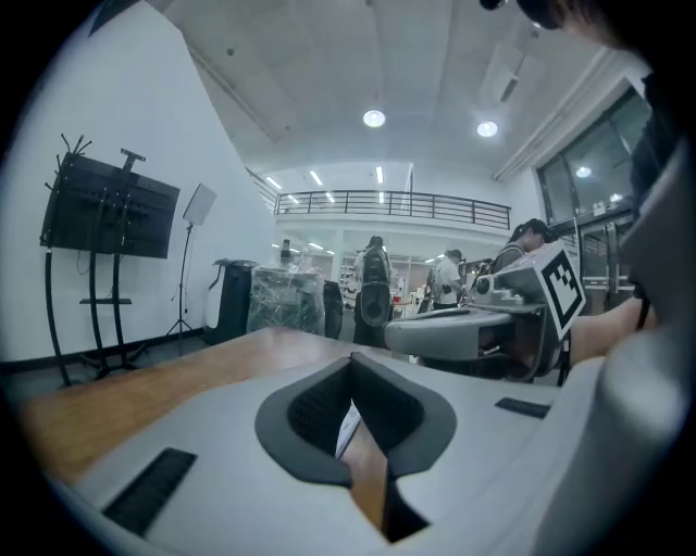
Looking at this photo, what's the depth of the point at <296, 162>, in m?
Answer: 5.388 m
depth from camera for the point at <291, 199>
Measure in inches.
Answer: 211.9 in
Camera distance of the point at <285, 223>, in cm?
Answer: 489.9 cm
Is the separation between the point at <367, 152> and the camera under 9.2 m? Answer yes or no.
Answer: yes
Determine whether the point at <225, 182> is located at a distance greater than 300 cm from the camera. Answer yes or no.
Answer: no
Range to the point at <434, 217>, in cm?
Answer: 436.1 cm
